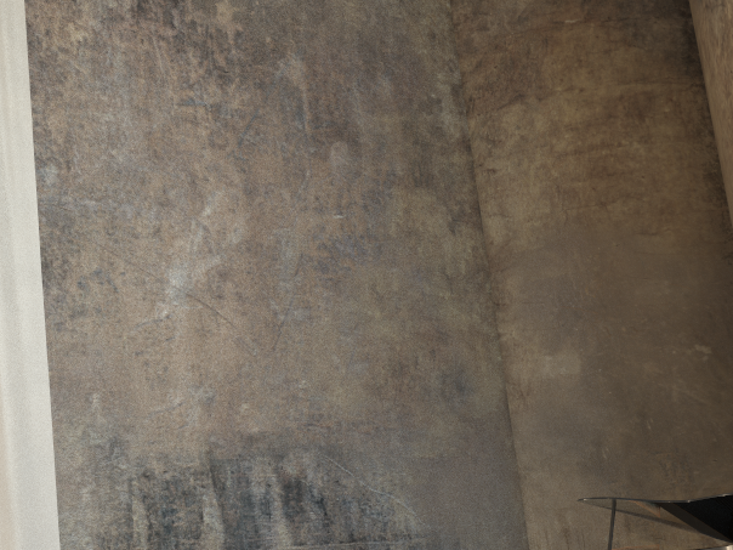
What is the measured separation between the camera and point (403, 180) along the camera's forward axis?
8892 millimetres

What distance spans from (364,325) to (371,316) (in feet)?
0.38

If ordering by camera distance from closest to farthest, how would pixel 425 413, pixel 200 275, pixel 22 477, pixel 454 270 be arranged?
pixel 22 477 < pixel 200 275 < pixel 425 413 < pixel 454 270

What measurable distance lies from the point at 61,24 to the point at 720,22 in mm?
4590

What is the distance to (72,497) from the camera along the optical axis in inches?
252

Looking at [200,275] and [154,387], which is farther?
[200,275]

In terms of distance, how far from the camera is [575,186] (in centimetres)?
908

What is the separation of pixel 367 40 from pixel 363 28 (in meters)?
0.11

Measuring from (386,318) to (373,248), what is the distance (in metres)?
0.57

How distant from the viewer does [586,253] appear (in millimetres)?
8901

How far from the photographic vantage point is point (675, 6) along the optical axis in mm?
9594

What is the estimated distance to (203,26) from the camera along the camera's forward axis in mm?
8165

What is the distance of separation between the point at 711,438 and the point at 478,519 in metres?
1.96

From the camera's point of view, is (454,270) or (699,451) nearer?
(699,451)

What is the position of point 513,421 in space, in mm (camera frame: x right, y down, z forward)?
(1219, 1213, 8747)

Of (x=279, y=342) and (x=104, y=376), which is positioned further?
(x=279, y=342)

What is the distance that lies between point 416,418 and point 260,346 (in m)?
1.44

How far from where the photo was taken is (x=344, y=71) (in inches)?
349

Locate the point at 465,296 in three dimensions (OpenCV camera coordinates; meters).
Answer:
(0.82, 0.19, 8.90)

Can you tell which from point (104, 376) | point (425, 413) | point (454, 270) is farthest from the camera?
point (454, 270)

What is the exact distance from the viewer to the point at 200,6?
8.21m

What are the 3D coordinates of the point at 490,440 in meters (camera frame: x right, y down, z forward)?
(1.01, 1.34, 8.56)

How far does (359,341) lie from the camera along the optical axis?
809 centimetres
